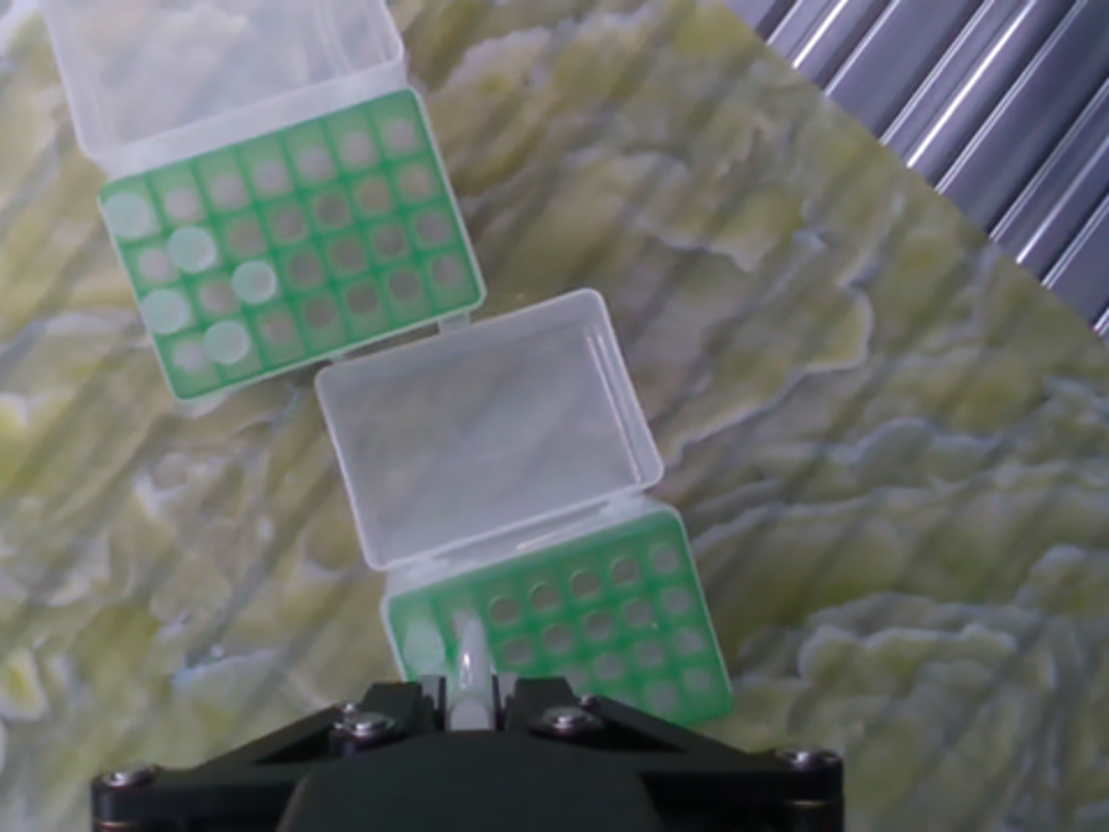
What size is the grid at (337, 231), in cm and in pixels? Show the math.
Physical size ≈ 12.0 cm
Edges: (137, 296), (452, 195)
Apparent size = sqrt((452 - 137)^2 + (296 - 195)^2) = 331 px
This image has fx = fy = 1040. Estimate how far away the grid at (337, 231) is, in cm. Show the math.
Depth = focal length * physical size / apparent size = 1040 * 12.0 / 331 = 37.7 cm
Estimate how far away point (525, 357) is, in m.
0.529
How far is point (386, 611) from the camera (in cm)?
40.9
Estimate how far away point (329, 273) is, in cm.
38.8
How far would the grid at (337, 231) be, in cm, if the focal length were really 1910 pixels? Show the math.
Depth = focal length * physical size / apparent size = 1910 * 12.0 / 331 = 69.2 cm
